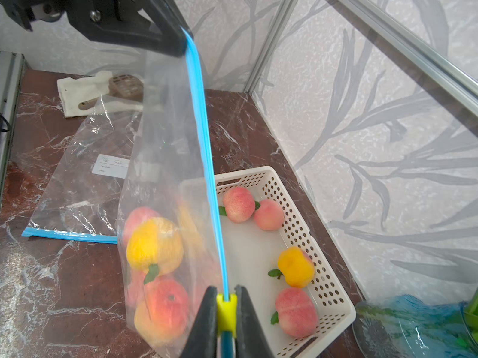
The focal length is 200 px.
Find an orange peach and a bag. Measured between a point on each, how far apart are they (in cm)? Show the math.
Orange peach: pixel (294, 304), depth ≈ 37.5 cm
Bag: pixel (76, 209), depth ≈ 38.9 cm
Gap across the image ≈ 44.6 cm
Depth gap = 38.9 - 37.5 = 1.4 cm
Total distance = sqrt(gap across the image^2 + depth gap^2) = sqrt(44.6^2 + 1.4^2) = 44.6 cm
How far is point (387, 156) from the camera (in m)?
0.48
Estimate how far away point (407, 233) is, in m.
0.46
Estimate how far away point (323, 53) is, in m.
0.58
